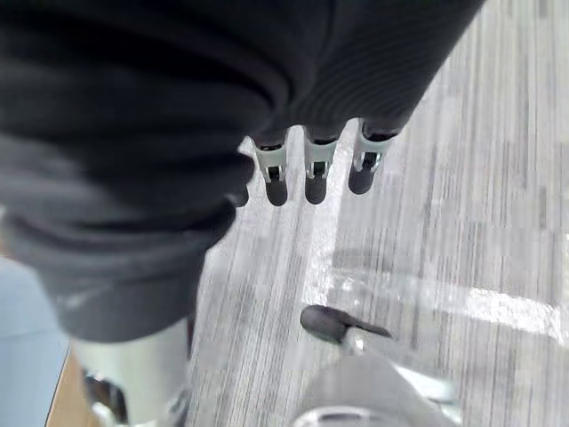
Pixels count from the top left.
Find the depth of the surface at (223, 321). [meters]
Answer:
0.716 m.
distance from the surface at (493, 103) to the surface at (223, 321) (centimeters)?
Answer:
80.8 cm.
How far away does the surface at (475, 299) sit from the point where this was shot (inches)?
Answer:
22.5 in.
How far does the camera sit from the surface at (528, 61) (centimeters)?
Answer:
61.5 cm.
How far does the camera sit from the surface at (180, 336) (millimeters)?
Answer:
85 mm.
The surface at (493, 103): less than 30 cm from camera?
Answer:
No.
